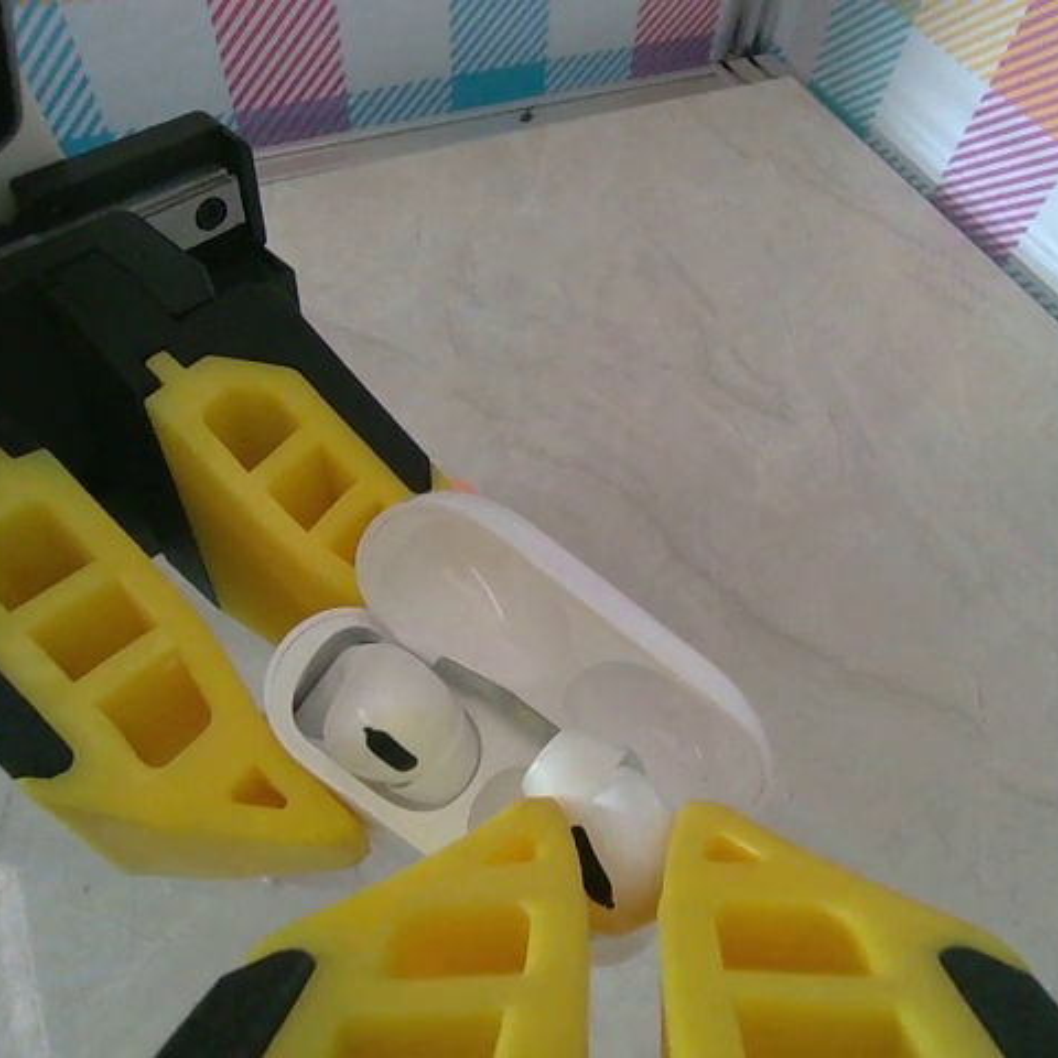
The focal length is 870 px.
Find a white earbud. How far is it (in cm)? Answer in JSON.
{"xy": [395, 728], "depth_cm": 9.9}
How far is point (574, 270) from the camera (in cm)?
57.3
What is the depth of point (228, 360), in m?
0.116
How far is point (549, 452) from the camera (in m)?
0.486
